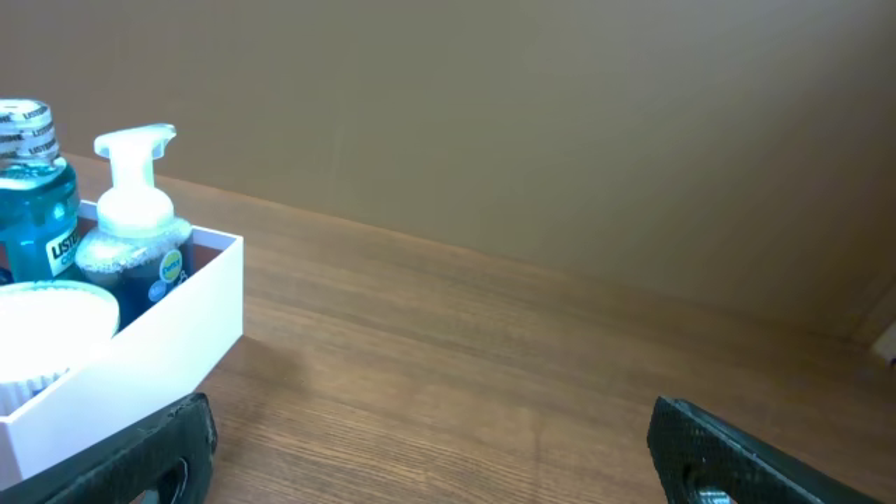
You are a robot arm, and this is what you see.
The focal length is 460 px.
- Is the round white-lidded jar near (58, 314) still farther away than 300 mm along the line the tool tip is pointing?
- no
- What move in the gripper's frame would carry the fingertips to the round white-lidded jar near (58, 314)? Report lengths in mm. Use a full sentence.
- It's 218 mm to the left, 67 mm down and 142 mm forward in the gripper's frame.
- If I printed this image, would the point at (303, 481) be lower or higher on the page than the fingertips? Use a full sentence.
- In the image, the point at (303, 481) appears lower than the fingertips.
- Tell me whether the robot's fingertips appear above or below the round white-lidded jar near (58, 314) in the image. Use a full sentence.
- The robot's fingertips appear below the round white-lidded jar near (58, 314) in the image.
